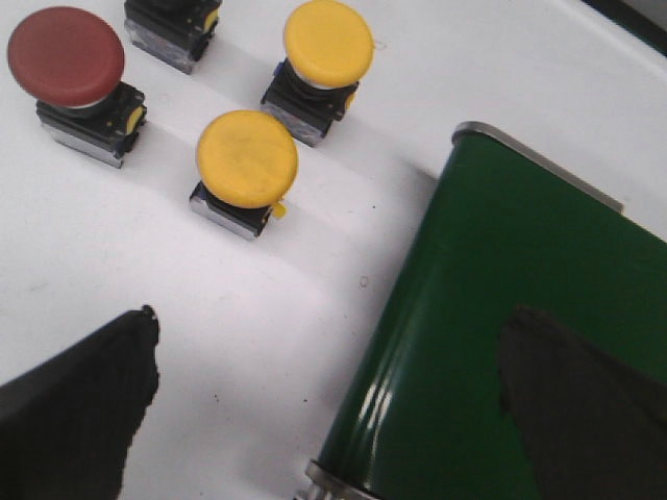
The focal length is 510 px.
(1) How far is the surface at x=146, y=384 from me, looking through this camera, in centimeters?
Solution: roughly 10.1 cm
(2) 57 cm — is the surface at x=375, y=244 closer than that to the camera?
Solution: yes
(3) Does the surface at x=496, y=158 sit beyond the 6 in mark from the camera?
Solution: yes
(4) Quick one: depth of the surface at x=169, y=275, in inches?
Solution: roughly 9.6 in
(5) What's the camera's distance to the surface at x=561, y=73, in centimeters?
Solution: roughly 33.2 cm
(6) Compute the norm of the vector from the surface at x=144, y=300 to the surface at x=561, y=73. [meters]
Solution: roughly 0.286 m
